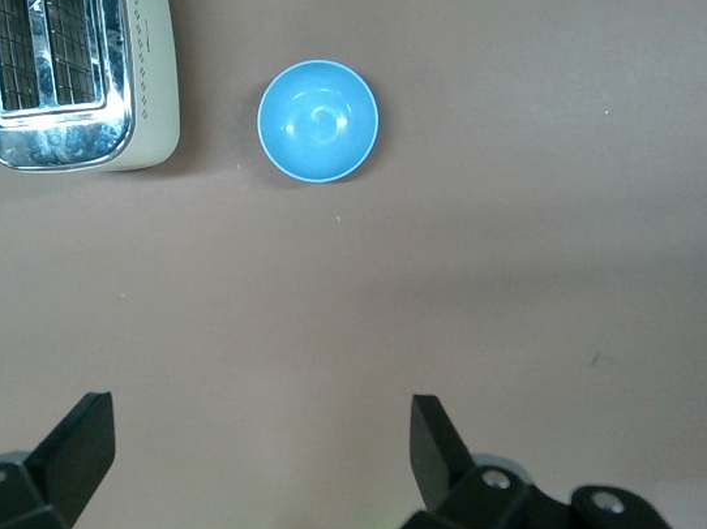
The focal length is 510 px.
Find the depth of the toaster. Report lengths in cm. No need to be exact. Number only.
47

Where do I need to move, side to side and up and down, to be pointing at the toaster? Report lengths in cm. No need to be exact. Number only. Positive means right and up.
-21, +22

